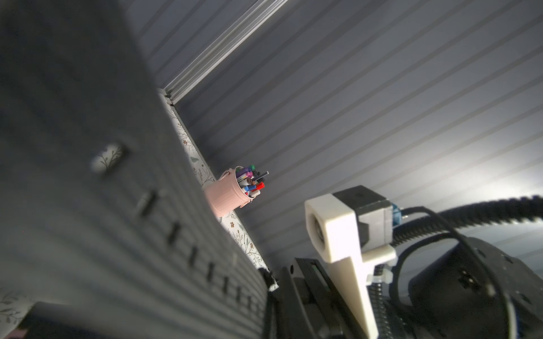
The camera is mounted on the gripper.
Q: How far away from the viewer does the surface at <333, 275> sit in inches? No need to be exact. Spell it out.
A: six inches
Q: How far away from the viewer does the surface at <377, 117> sit in inches? No need to be exact. Spell it out.
A: twenty-one inches
Q: How far away from the viewer does the surface at <291, 128> sit in inches? No need to be exact. Spell it out.
A: twenty-three inches
Q: How far away from the viewer does the surface at <401, 95> sit in inches? No need to be exact. Spell it out.
A: twenty inches
Q: How far away from the viewer does the surface at <258, 208> sit in inches? No need to be exact. Spell it out.
A: twenty-six inches
Q: How far away from the viewer does the surface at <361, 180> sit in inches? No need to be exact. Spell it out.
A: twenty-two inches
Q: More than 5 inches between the camera and the surface at <283, 317>?
A: no
Q: In three-dimensional space, how far apart are the surface at <377, 117> and the surface at <333, 275> in inches? No need to be exact. Spell it out.
A: nineteen inches
